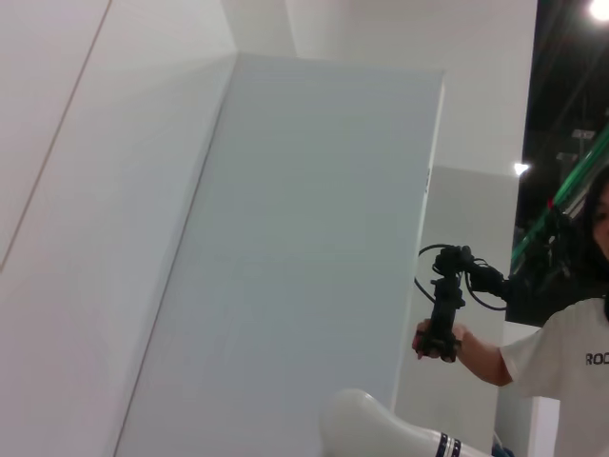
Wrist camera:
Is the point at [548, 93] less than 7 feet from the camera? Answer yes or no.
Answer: no
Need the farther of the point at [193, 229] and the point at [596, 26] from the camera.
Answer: It would be the point at [596, 26].
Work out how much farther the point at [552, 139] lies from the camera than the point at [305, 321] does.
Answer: 13.5 feet.
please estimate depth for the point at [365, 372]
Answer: I'd say 2.9 feet.
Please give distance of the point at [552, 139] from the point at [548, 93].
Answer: approx 1.8 feet
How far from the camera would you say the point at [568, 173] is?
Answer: The point at [568, 173] sits about 17.5 feet away.
